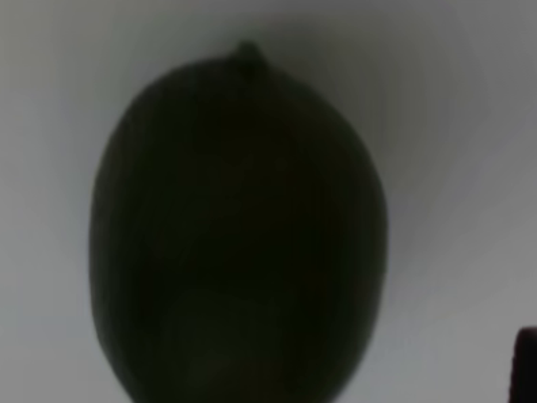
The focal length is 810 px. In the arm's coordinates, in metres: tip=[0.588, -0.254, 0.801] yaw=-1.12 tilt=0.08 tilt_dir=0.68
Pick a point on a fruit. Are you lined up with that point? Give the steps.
Fruit: pixel (237, 261)
Spot straight below the gripper: (222, 298)
Offset right in the picture ≈ 0.003 m
Offset up in the picture ≈ 0.006 m
Picture right, in the arm's axes = (cos(yaw), sin(yaw)) = (cos(-1.12), sin(-1.12)) = (0.436, -0.900)
Picture up, in the arm's axes = (-sin(yaw), cos(yaw)) = (0.900, 0.436)
Move = offset right · picture right + offset up · picture up = 0.003 · (0.436, -0.900) + 0.006 · (0.900, 0.436) = (0.007, 0.000) m
New position = tip + move = (0.588, -0.254) + (0.007, 0.000) = (0.595, -0.254) m
Distance to move = √(0.007² + 0.000²) = 0.007 m
Lined up (within 0.02 m)? 0.007 < 0.02, so yes
